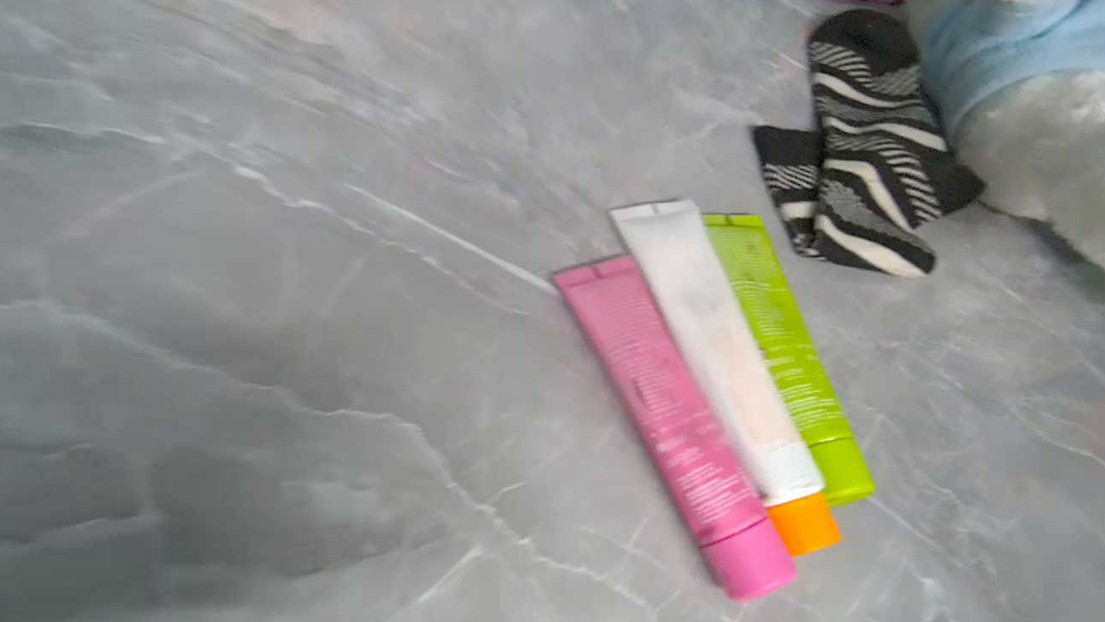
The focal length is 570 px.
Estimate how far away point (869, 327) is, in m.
0.33
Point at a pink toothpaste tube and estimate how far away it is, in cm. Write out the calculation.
Position in the image: (609, 296)
Opposite edges: (645, 444), (709, 409)
Apparent span = sqrt((709 - 645)^2 + (444 - 409)^2) = 73 px
Actual span ≈ 3.2 cm
Distance from the camera = focal length * actual span / apparent span = 570 * 3.2 / 73 = 25.0 cm
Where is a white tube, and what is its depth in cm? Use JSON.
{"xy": [660, 228], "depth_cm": 29.7}
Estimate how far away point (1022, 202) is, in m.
0.38
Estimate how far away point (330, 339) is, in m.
0.23
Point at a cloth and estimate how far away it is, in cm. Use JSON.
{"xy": [864, 179], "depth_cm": 34.0}
